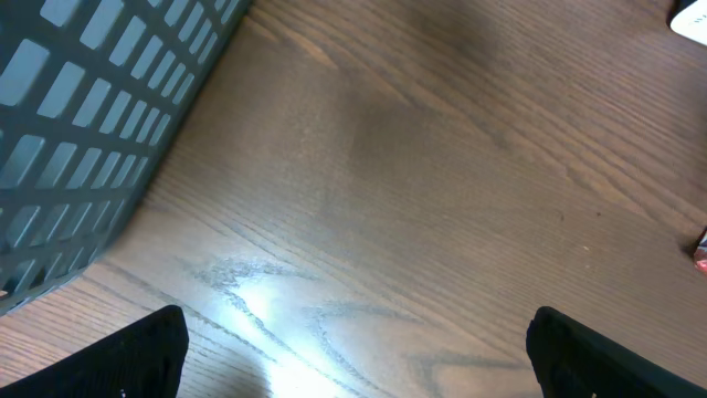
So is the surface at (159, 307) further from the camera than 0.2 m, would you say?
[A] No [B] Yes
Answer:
[B]
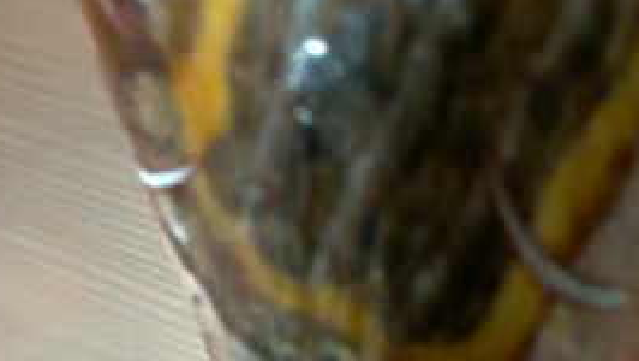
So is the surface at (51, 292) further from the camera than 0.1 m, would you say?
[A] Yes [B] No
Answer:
[A]
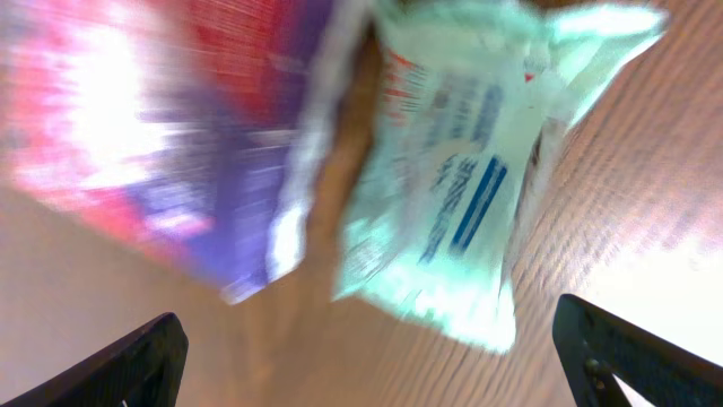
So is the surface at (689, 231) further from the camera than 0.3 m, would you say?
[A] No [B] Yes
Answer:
[A]
